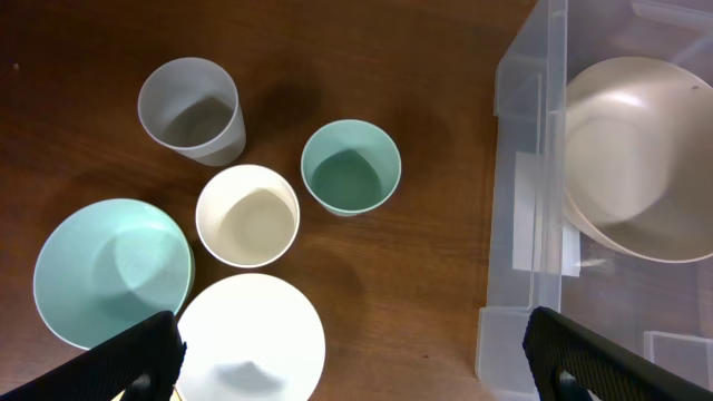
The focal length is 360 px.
Input: How much more forward travel do the fingers need to be level with the green cup at (350, 154), in inches?
Output: 10.4
Input: how far is the pale green bowl at (115, 261) in front of gripper along the direction its pointing
Measure in inches.
Output: 7.9
Input: hmm, the pale green bowl at (115, 261)... left of my hand or right?
Output: left
